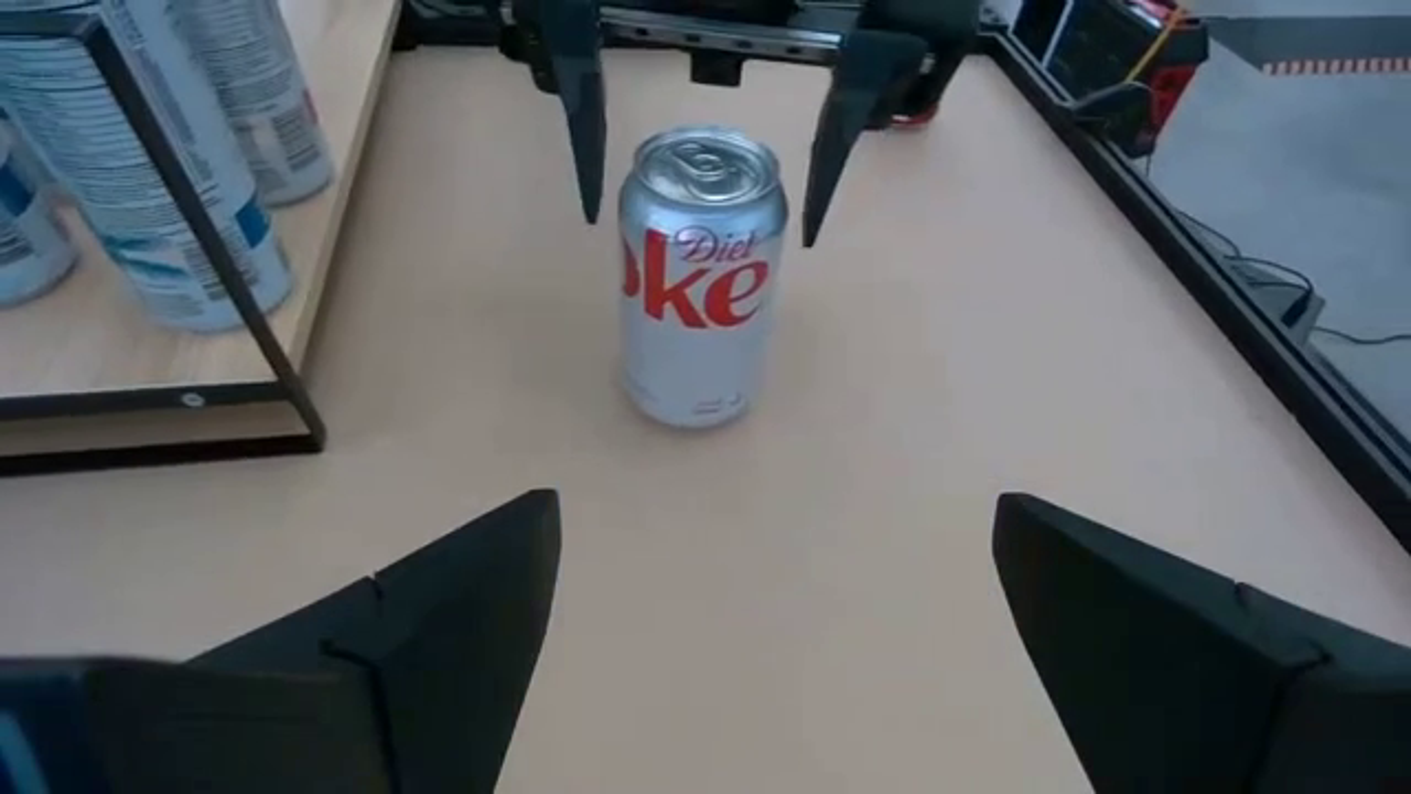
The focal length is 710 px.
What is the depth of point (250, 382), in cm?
27.8
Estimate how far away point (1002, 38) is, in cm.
63.2
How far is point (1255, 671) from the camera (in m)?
0.061
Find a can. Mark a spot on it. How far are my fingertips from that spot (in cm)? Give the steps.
Where the fingertips would meet: at (780, 527), depth ≈ 10.9 cm
Can: at (702, 208), depth ≈ 24.3 cm
Ahead = object depth − fingertip depth = 24.3 − 10.9 = 13.4 cm
Right of the fingertips ≈ -1.4 cm
Down from the fingertips ≈ -8.6 cm
Total distance = √(ahead² + right² + down²) = √(13.4² + (-1.4)² + (-8.6)²) = 16.0 cm
